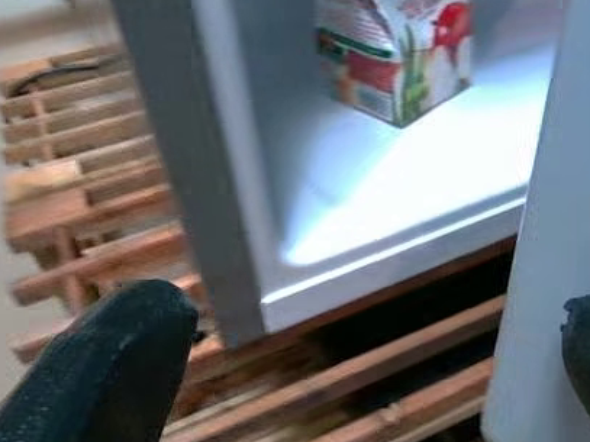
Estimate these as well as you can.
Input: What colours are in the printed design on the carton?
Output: red, green and white
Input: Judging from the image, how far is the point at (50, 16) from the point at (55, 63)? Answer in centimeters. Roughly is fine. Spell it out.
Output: Four centimetres
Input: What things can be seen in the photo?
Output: A printed carton inside an open white and grey compartment, wooden slats, and dark gripper fingers.
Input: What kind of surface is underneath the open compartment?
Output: wooden slats with gaps between them
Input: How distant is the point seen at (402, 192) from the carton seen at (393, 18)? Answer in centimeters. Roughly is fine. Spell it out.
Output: Nine centimetres
